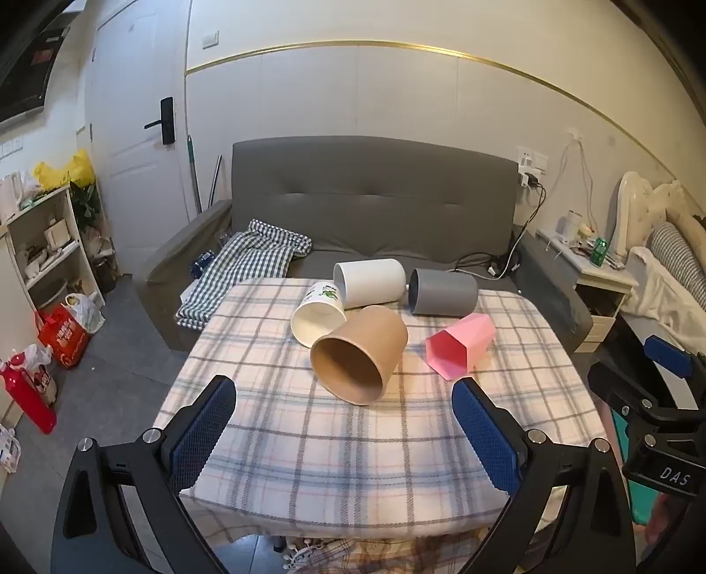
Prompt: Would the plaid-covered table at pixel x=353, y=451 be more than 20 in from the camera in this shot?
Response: No.

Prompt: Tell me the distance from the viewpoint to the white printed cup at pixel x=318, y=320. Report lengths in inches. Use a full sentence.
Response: From where the picture was taken, the white printed cup at pixel x=318, y=320 is about 13.3 in away.

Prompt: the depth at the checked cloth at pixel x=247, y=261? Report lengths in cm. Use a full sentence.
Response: The z-distance from the camera to the checked cloth at pixel x=247, y=261 is 83.7 cm.

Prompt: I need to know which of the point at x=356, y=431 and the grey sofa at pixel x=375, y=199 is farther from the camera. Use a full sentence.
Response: Checking the point at x=356, y=431 against the grey sofa at pixel x=375, y=199, the farther from the camera turns out to be the grey sofa at pixel x=375, y=199.

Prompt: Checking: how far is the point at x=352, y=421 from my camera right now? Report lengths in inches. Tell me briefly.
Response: The point at x=352, y=421 sits 10.5 in from the camera.

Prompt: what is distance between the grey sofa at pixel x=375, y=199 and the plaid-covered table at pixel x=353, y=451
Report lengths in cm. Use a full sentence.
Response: The direct distance between the grey sofa at pixel x=375, y=199 and the plaid-covered table at pixel x=353, y=451 works out to 87.4 cm.

